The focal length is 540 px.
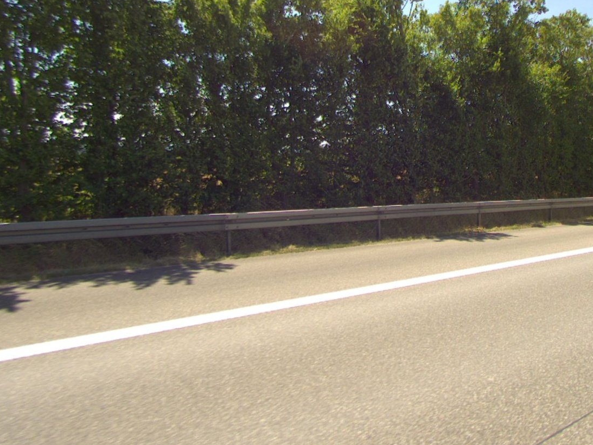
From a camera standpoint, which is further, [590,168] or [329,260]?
[590,168]

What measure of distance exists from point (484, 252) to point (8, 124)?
9.42m

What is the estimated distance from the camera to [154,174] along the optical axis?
1174cm

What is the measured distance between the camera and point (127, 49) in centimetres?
1178

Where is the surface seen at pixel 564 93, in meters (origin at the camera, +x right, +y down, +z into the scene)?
(10.94, -5.04, 20.72)

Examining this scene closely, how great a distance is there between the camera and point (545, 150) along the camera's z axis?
21678mm

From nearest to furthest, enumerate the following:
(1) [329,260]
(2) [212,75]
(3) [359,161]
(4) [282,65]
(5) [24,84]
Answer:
(1) [329,260] → (5) [24,84] → (2) [212,75] → (4) [282,65] → (3) [359,161]

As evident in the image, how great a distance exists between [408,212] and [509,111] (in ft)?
31.9

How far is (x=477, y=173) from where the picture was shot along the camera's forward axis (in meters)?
19.1

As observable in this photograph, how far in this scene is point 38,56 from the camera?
11.1m

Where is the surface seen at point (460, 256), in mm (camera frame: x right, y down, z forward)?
(2975, 596, 9592)

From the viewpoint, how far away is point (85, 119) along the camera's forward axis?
11569mm

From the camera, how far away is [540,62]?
21.1 metres

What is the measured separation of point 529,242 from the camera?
11404 millimetres

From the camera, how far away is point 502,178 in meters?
19.8

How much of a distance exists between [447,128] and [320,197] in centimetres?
539

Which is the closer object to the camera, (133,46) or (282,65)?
(133,46)

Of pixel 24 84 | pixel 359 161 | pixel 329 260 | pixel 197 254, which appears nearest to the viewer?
pixel 329 260

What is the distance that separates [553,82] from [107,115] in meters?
17.6

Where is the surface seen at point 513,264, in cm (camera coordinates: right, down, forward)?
(361, 68, 872)

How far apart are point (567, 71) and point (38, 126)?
822 inches

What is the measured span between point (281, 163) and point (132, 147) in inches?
230

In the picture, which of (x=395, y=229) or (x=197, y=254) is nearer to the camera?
(x=197, y=254)
